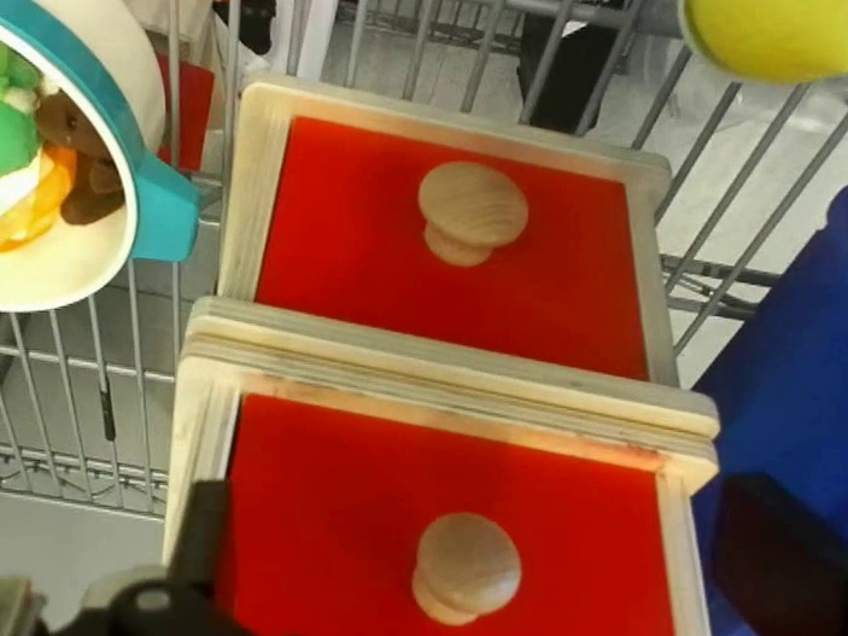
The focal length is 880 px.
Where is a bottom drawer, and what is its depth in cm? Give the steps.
Location: (440, 297)
Edges: (231, 181), (660, 269)
Apparent span = sqrt((660 - 231)^2 + (269 - 181)^2) = 438 px
Physical span: about 13.6 cm
Distance = focal length * physical span / apparent span = 880 * 13.6 / 438 = 27.3 cm
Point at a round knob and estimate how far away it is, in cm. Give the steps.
Location: (468, 564)
Edges: (414, 560), (521, 582)
Apparent span = sqrt((521 - 414)^2 + (582 - 560)^2) = 109 px
Physical span: about 2.4 cm
Distance = focal length * physical span / apparent span = 880 * 2.4 / 109 = 19.4 cm
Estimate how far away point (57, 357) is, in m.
0.44
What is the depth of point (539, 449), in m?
0.24
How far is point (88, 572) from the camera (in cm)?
111.6
